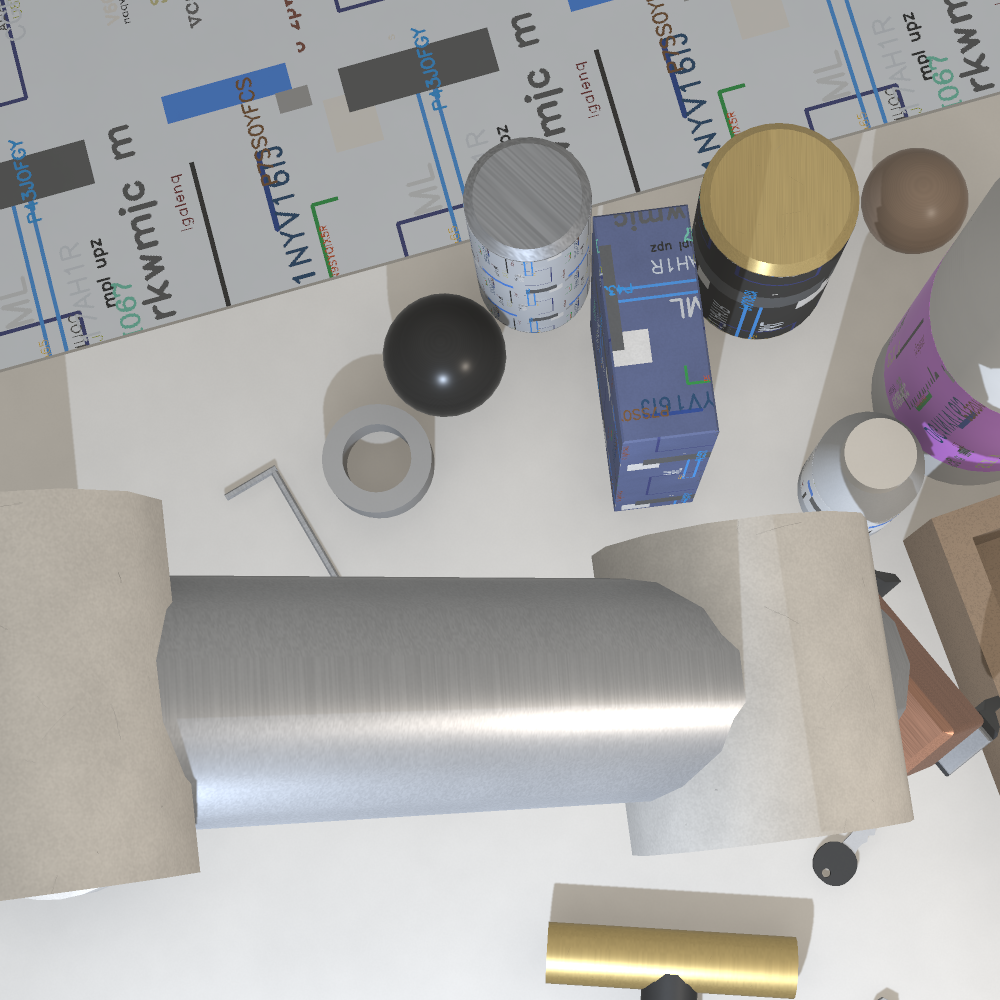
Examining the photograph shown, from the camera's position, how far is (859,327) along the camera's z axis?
0.926 meters

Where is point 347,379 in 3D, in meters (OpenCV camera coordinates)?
(-0.072, -0.057, 0.932)

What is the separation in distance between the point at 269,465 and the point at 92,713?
485 millimetres

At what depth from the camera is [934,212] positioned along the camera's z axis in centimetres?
88.6

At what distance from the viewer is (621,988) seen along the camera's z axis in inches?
34.86

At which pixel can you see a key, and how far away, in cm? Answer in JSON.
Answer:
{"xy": [840, 858], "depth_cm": 88.7}

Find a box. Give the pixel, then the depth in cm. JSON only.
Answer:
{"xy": [651, 357], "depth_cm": 74.3}

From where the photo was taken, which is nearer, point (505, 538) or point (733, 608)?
point (733, 608)

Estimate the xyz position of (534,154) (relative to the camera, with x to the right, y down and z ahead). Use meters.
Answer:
(0.014, -0.142, 0.805)

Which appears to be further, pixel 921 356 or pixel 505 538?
pixel 505 538

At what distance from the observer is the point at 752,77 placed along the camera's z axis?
5.280 feet

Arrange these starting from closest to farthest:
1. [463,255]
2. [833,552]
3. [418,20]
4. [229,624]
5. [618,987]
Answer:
1. [229,624]
2. [833,552]
3. [618,987]
4. [463,255]
5. [418,20]

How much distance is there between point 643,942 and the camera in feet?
2.836

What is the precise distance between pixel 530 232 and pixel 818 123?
0.861 m

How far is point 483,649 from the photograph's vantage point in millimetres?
513

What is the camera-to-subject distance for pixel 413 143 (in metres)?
1.613

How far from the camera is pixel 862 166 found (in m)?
0.937

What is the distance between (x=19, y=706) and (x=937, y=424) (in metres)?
0.491

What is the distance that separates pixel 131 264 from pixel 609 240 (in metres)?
0.928
